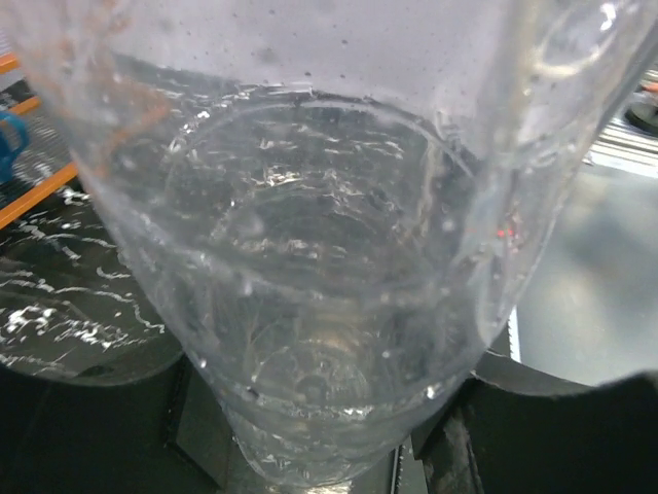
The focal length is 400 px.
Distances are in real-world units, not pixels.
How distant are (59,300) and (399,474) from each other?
1.350 ft

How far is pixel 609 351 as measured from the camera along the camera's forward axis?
49.6 cm

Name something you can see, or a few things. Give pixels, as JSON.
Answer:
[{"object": "clear ribbed plastic bottle", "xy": [319, 309]}]

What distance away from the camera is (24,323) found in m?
0.427

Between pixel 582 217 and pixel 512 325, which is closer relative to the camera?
pixel 512 325

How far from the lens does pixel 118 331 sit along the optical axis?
17.11 inches

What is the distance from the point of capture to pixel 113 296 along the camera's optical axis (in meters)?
0.461

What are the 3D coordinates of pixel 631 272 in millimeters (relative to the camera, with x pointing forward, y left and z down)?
(591, -450, 32)

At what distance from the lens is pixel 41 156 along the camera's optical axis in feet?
1.939

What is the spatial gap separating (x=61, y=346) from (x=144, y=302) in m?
0.091

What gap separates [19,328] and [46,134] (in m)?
0.354

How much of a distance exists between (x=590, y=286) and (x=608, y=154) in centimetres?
37.7

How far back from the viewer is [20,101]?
66.5 cm

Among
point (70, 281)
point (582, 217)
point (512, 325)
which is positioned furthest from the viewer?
point (582, 217)

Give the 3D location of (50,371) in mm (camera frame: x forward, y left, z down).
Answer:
(400, 282, 121)

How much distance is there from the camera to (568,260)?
23.20 inches

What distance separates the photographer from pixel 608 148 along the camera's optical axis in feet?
2.627

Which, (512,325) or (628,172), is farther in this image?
(628,172)
